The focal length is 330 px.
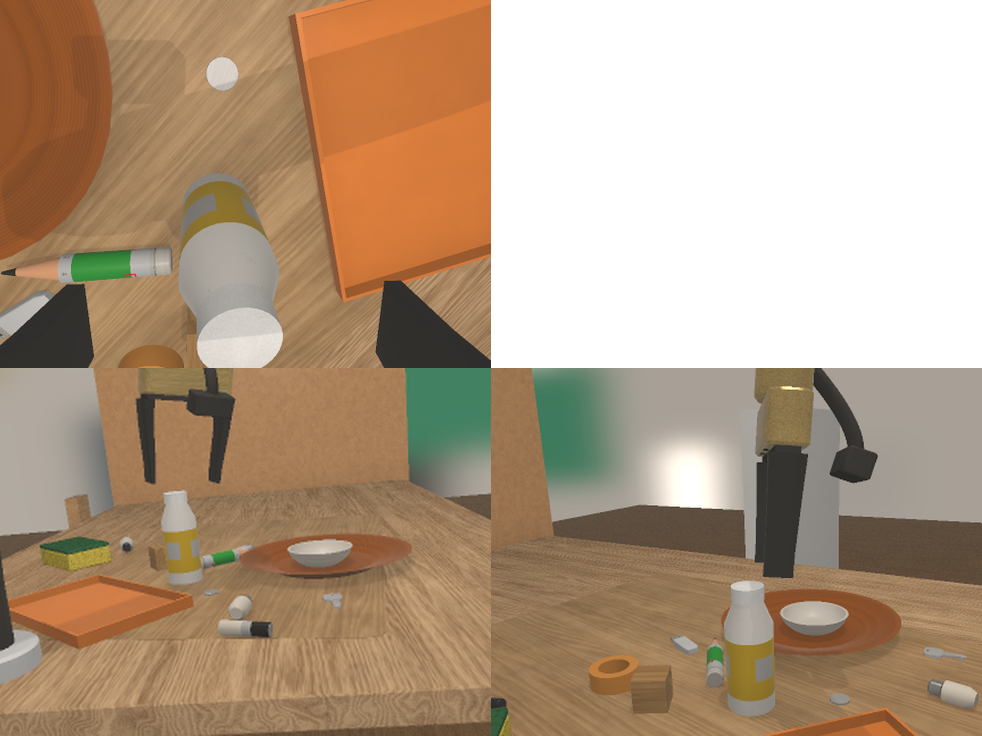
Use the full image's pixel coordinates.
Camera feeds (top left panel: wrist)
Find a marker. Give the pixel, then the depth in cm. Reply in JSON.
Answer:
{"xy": [100, 265], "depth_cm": 20.8}

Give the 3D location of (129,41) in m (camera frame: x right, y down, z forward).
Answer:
(-0.063, -0.077, 0.182)

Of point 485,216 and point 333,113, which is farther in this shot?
point 485,216

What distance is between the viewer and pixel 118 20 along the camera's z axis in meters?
0.18

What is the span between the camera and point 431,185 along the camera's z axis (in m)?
0.24

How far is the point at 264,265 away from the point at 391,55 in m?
0.15

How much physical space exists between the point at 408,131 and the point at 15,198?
245 mm

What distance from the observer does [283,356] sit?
281 mm

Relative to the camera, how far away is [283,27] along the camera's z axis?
0.626ft

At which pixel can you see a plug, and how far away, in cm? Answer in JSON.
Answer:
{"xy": [22, 312], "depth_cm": 22.1}

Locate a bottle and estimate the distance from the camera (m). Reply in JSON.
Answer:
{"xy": [228, 275], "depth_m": 0.127}

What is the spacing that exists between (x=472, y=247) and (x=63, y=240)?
0.30 meters

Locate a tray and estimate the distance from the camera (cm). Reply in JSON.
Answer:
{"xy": [399, 134], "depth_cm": 22.2}

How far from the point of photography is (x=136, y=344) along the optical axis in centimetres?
25.4

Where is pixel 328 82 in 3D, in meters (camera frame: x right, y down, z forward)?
(0.050, -0.062, 0.202)

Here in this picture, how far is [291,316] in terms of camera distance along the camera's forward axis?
0.27 meters

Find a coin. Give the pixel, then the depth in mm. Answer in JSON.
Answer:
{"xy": [222, 74], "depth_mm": 193}

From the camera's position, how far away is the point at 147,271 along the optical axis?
213mm

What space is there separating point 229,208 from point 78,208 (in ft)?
0.35

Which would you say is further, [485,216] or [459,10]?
[485,216]

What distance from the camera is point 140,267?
0.693 feet
